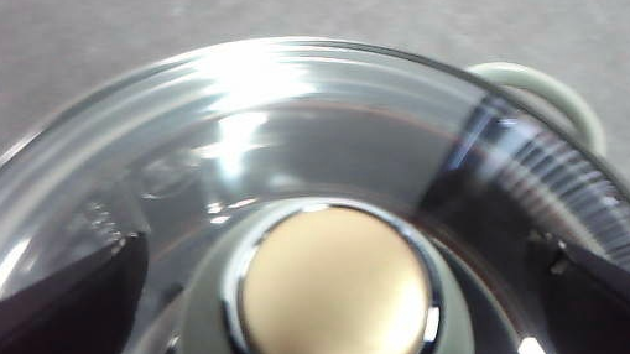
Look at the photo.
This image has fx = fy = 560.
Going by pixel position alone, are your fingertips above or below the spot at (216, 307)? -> Above.
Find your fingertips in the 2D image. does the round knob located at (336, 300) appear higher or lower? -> Lower.
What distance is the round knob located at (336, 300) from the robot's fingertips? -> Approximately 1.5 cm.
